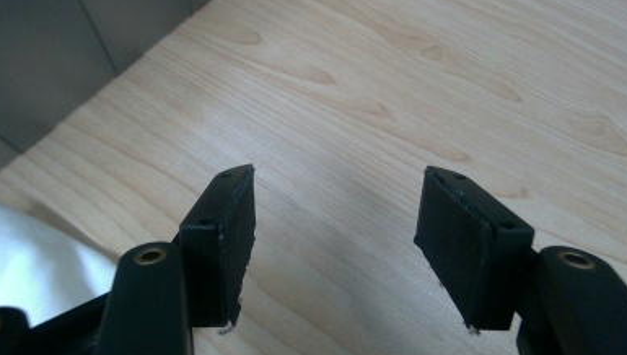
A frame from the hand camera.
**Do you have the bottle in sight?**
no

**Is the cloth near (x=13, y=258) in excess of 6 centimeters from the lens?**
yes

